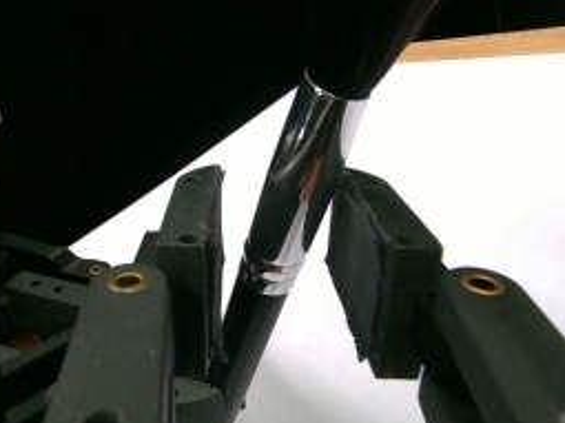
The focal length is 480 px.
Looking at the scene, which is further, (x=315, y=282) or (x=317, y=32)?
(x=315, y=282)

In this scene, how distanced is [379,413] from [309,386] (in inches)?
1.45

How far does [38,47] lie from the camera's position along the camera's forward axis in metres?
0.758

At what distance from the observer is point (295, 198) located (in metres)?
0.088

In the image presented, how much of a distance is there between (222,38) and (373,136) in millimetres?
715

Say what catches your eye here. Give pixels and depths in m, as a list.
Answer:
- makeup brush [300, 191]: 0.087 m

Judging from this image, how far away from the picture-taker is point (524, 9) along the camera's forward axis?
1395 millimetres

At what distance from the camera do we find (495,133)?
342 mm

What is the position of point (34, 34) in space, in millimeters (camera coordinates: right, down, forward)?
(-412, -295, 750)

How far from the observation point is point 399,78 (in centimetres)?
48.9

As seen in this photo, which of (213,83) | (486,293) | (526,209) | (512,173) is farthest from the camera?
(213,83)

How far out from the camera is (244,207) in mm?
403

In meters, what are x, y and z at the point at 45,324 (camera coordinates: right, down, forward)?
(-0.081, 0.039, 0.158)

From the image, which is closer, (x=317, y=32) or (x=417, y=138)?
(x=317, y=32)

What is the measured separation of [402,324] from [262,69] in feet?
3.591

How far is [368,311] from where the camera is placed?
3.08 inches

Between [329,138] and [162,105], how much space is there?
0.913 meters

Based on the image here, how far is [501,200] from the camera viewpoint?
28.4 centimetres
